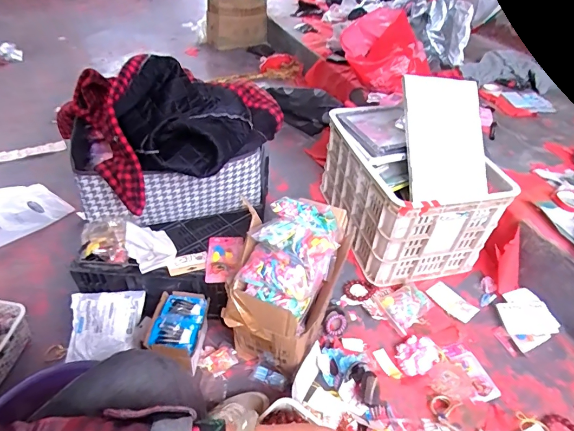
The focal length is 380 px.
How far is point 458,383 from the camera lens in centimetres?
83.7

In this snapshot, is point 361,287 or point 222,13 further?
point 222,13

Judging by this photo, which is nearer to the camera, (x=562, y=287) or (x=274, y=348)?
(x=274, y=348)

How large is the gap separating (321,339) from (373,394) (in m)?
0.177

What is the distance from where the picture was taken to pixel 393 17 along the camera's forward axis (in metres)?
1.632

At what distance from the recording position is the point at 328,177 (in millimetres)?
1294

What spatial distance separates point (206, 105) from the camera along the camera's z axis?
2.765 feet

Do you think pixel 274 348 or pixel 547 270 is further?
pixel 547 270

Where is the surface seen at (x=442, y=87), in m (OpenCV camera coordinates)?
(0.434, -0.358, 1.049)

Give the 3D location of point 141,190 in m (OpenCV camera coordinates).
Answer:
(-0.285, -0.049, 0.732)

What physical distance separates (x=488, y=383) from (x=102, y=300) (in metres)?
0.909

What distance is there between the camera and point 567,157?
1.303m

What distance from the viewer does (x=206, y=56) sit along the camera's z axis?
220.2 cm

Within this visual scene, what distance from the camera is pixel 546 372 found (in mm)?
918

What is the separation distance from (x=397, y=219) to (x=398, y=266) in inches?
7.64

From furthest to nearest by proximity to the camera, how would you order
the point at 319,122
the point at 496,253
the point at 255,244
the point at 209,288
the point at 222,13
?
the point at 222,13 → the point at 319,122 → the point at 496,253 → the point at 209,288 → the point at 255,244

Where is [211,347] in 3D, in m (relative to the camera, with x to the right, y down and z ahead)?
(-0.182, 0.318, 0.904)

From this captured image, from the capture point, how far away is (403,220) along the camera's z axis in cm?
90.1

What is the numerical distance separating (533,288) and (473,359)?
0.992 ft

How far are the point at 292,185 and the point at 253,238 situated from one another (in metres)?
0.690

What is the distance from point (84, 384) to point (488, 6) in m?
2.779

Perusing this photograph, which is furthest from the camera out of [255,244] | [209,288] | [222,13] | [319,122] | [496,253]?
[222,13]

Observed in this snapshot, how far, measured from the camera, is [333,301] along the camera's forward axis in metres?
1.004
